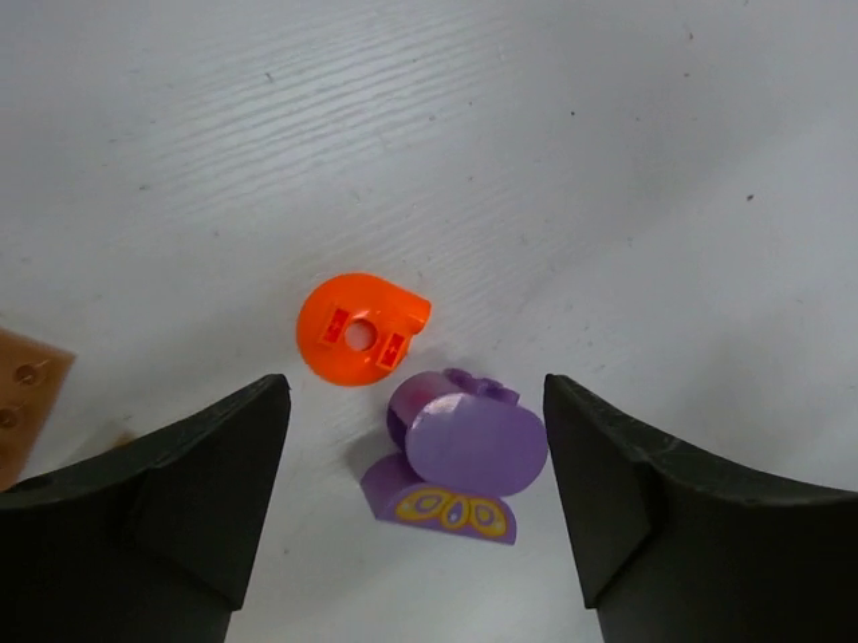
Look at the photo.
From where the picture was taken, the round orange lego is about 20 centimeters away.
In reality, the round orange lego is 4 centimeters wide.
